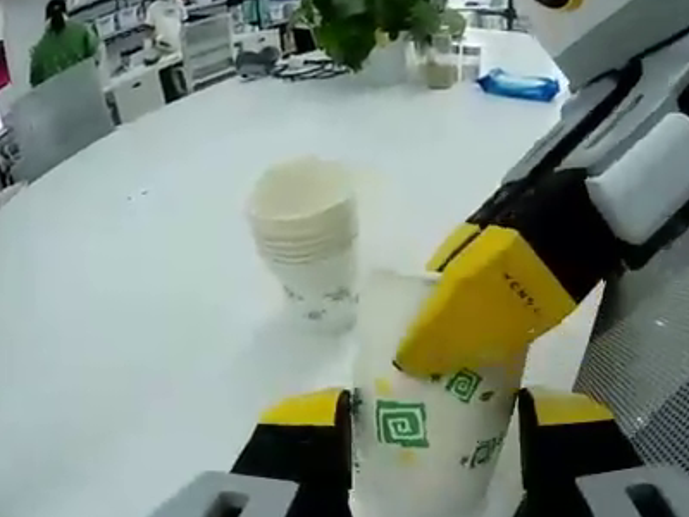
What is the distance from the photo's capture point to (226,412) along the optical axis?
24.4 cm

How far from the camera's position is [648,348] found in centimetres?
19.8

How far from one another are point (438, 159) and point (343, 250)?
0.31 meters

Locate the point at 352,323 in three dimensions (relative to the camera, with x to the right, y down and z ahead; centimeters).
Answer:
(0.5, 5.0, 28.3)

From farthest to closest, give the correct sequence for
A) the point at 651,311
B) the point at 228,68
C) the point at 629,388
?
the point at 228,68 → the point at 651,311 → the point at 629,388

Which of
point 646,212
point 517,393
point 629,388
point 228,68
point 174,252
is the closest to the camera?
point 646,212

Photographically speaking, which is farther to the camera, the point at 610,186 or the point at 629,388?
the point at 629,388

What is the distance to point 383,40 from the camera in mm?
690

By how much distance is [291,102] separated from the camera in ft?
2.48

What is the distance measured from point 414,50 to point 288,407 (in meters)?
0.85

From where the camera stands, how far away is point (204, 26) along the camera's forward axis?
7.710 feet

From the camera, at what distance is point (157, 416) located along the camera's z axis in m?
0.24

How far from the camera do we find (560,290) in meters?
0.08

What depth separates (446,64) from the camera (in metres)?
0.70

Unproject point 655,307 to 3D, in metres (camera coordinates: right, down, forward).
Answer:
(0.240, 0.047, 0.209)

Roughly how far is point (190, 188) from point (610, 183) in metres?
0.54

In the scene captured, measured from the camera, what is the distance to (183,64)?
2.39m

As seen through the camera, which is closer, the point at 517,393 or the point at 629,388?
the point at 517,393

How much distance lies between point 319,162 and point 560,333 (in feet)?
0.73

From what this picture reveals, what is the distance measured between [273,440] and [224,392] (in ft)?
0.64

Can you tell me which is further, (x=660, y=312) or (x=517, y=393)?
(x=660, y=312)

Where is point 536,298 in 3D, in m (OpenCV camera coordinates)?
(0.046, 0.011, 0.079)
